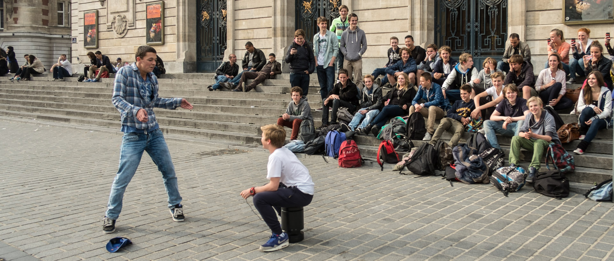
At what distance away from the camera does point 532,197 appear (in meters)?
6.84

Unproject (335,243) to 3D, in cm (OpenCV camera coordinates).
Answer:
(27, 106, 506)

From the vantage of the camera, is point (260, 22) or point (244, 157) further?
point (260, 22)

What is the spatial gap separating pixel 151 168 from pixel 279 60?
10762mm

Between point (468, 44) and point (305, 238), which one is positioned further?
point (468, 44)

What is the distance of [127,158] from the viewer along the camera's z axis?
5543 millimetres

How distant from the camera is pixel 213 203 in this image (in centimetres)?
662

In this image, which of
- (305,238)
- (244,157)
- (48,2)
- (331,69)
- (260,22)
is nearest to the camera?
(305,238)

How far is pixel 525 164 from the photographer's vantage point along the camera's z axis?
26.5ft

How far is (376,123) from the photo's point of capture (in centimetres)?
1062

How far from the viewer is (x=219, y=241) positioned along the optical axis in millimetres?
5141

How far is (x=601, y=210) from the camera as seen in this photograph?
6246mm

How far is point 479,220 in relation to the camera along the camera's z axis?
5820 mm

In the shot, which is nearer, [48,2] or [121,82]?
[121,82]

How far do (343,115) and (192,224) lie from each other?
5.85 meters

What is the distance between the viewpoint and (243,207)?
6.40 m

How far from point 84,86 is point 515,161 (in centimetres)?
1731

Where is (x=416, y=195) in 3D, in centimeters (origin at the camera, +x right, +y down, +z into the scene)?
(142, 85, 699)

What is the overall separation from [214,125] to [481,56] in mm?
7785

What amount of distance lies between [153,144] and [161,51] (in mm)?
18328

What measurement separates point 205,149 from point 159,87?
807 centimetres

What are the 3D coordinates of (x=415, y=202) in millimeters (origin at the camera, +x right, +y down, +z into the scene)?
(1341, 882, 6656)

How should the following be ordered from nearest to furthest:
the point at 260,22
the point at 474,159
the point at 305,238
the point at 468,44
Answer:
the point at 305,238 < the point at 474,159 < the point at 468,44 < the point at 260,22
